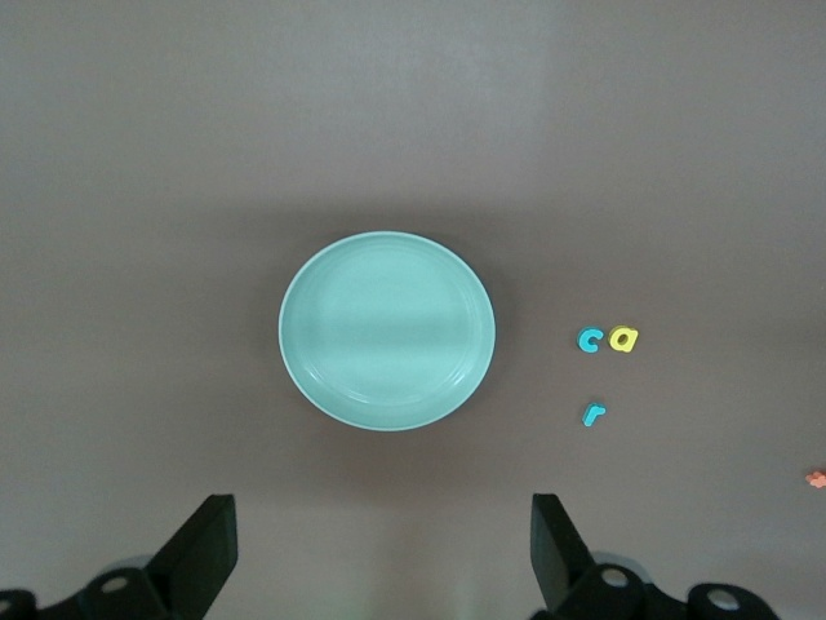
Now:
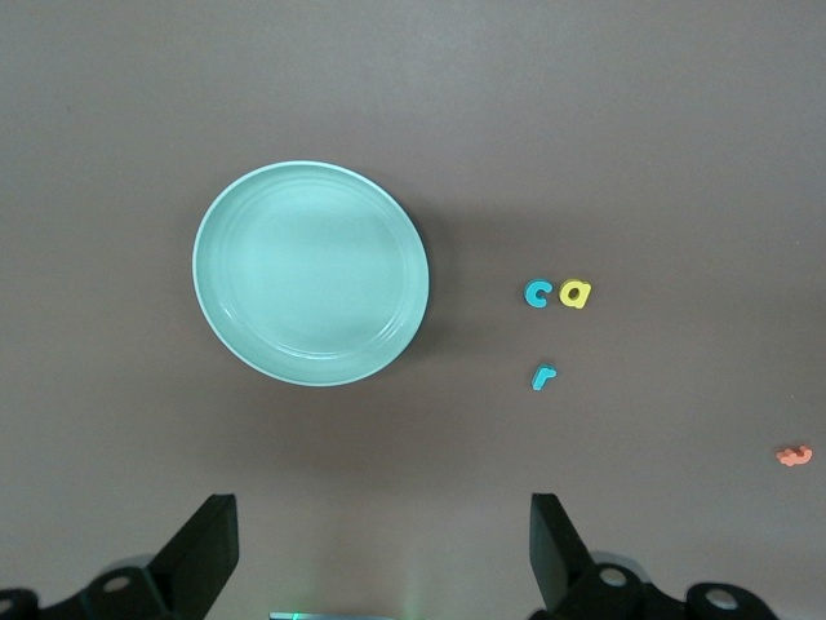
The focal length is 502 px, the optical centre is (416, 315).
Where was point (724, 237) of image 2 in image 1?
[758, 285]
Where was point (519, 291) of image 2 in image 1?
[573, 338]
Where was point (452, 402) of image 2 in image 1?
[509, 439]
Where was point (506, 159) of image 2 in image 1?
[563, 223]
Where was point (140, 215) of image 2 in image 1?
[227, 280]
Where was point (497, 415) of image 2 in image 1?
[550, 449]
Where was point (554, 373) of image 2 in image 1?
[603, 411]
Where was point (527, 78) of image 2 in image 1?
[583, 153]
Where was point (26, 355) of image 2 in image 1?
[114, 409]
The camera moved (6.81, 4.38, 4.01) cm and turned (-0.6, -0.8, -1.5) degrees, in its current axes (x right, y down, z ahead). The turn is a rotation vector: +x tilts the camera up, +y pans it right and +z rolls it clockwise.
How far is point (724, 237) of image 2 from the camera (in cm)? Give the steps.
Match in image 1: (758, 285)
Lens distortion: small
With the camera's turn undone = (758, 285) rotated by (0.6, 0.8, 1.5) degrees = (769, 289)
Parallax in y = 289 - 237 = 52 px
Pixels from centre = 289 - 315 = -26 px
Depth = (focal length * move down - pixels from centre * move ahead) / parallax = (502 * 4.38 - (-26) * 4.01) / 52 = (2198.76 - (-104.26)) / 52 = 2303.02 / 52 = 44.3 cm
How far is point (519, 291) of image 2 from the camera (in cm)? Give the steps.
Match in image 1: (573, 338)
Lens distortion: small
With the camera's turn undone = (573, 338) rotated by (0.6, 0.8, 1.5) degrees = (580, 337)
Parallax in x = 580 - 519 = 61 px
Pixels from centre = 580 - 416 = 164 px
Depth = (focal length * move right - pixels from centre * move ahead) / parallax = (502 * 6.81 - 164 * 4.01) / 61 = (3418.62 - 657.64) / 61 = 2760.98 / 61 = 45.3 cm
